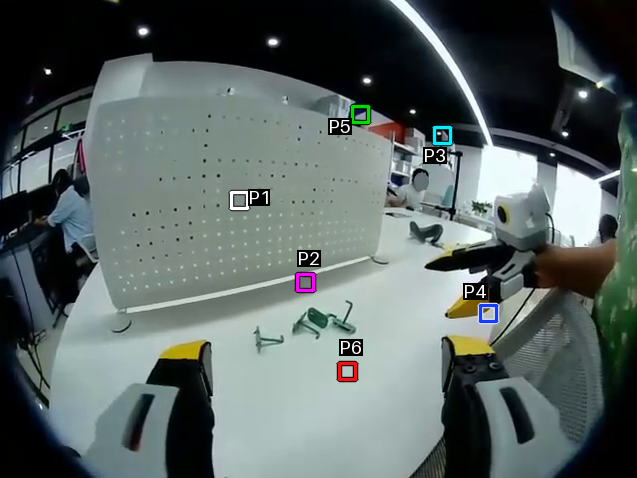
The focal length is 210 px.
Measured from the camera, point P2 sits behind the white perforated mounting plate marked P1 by 125 mm.
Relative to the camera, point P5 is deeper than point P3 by 1932 mm.
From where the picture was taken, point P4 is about 368 mm away.
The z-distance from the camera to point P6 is 245 mm.
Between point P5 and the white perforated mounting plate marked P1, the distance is 4140 mm.
